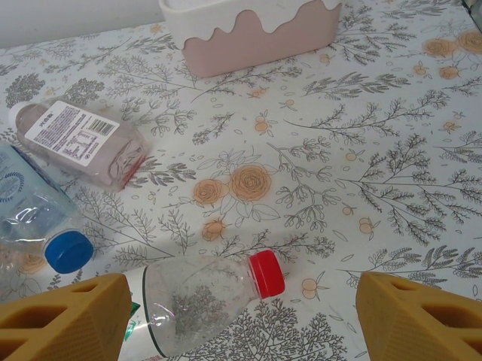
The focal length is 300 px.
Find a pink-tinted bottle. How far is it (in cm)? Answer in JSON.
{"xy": [102, 150], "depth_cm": 27.2}
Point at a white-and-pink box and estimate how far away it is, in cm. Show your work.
Position in the image: (223, 37)
Edges: (173, 38), (334, 38)
Size in the image = 334 − 173 = 161 px
True size ≈ 17.9 cm
Depth = focal length × true size ÷ size in the image = 300 × 17.9 ÷ 161 = 33.4 cm
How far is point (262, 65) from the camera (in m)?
0.350
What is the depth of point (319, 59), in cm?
34.0
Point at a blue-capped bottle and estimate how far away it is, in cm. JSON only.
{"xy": [41, 219], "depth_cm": 24.5}
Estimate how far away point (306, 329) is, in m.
0.215
